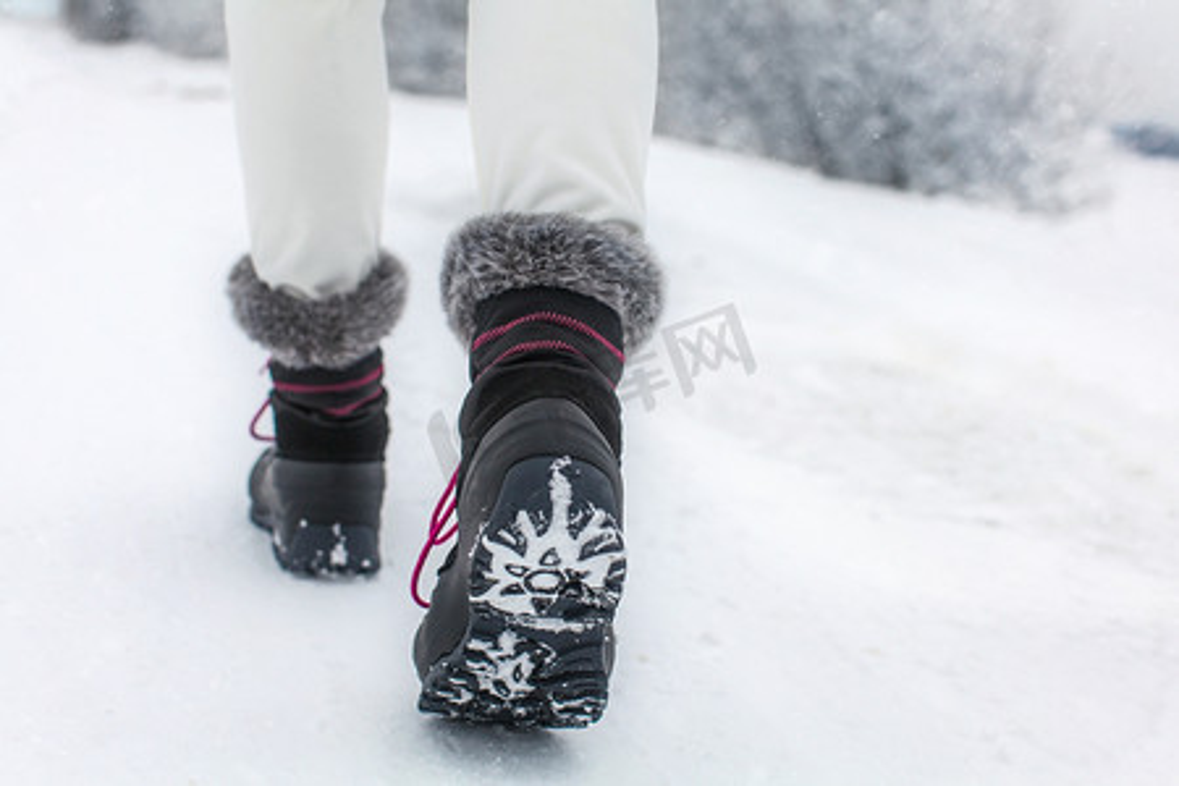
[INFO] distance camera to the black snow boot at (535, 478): 89.0 cm
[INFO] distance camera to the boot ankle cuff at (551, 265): 98.4 cm
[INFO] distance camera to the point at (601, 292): 99.7 cm
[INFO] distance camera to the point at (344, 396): 120.4 cm
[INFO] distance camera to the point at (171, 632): 107.4 cm
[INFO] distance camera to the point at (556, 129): 98.1 cm
